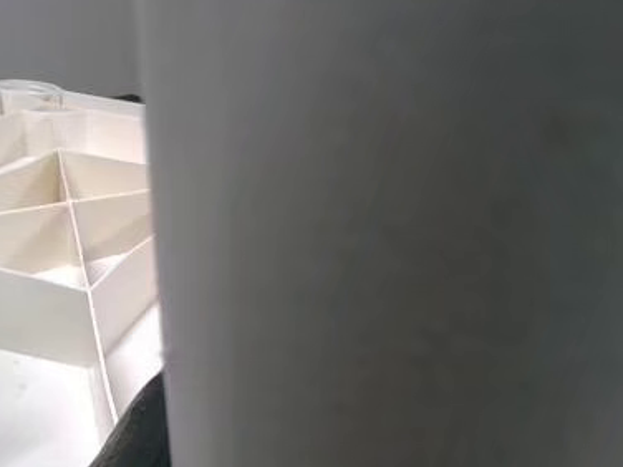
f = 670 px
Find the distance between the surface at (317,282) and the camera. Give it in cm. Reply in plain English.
About 5.7 cm.
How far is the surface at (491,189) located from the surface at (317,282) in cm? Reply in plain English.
I get 1.6 cm.
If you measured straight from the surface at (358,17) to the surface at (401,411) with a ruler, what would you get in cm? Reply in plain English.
3.4 cm
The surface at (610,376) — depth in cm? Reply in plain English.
Somewhere near 5.8 cm.
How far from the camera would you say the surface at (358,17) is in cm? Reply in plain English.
About 5.2 cm from the camera.
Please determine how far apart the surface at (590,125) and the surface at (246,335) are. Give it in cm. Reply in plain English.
~3.3 cm
